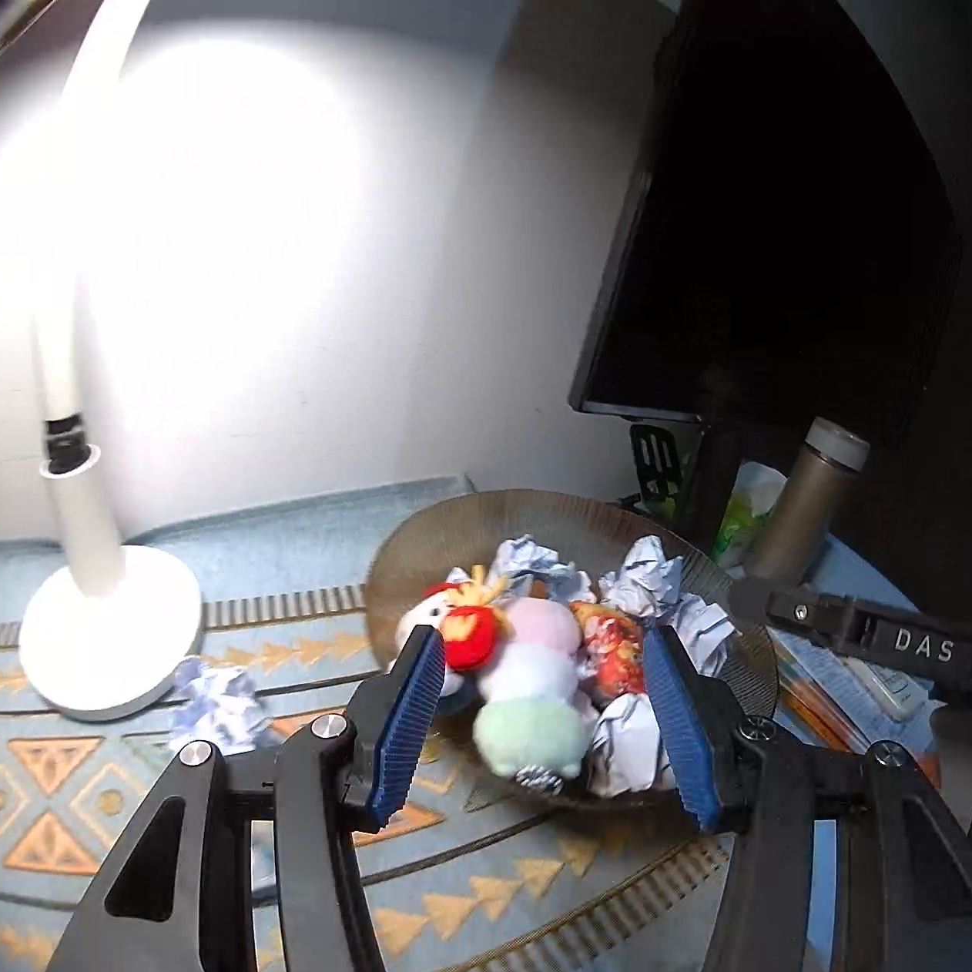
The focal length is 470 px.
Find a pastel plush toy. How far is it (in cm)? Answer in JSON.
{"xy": [529, 732], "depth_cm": 19.0}
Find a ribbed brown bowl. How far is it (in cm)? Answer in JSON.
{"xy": [460, 530], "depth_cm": 35.6}
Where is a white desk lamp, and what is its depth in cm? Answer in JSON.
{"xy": [144, 627], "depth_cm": 22.4}
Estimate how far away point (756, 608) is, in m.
0.18
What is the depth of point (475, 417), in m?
0.41
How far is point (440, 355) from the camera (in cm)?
36.5
